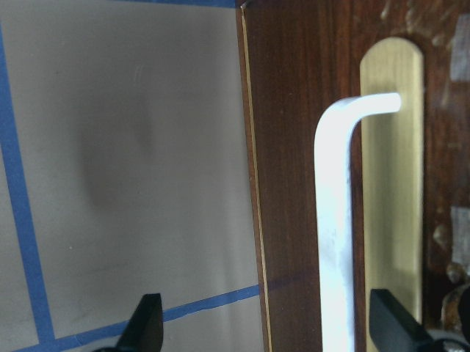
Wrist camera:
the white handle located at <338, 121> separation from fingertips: 8.9 cm
